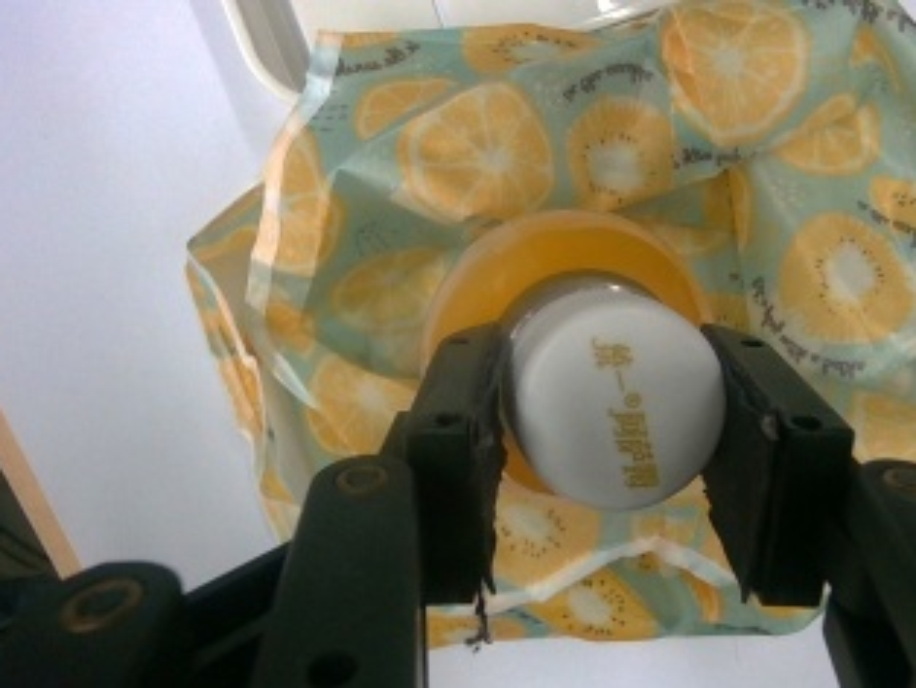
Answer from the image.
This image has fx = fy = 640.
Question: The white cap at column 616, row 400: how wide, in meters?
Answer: 0.031 meters

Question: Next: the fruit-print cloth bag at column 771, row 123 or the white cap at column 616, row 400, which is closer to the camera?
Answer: the white cap

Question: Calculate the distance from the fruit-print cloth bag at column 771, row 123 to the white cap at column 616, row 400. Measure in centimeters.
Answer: 16.5 centimeters

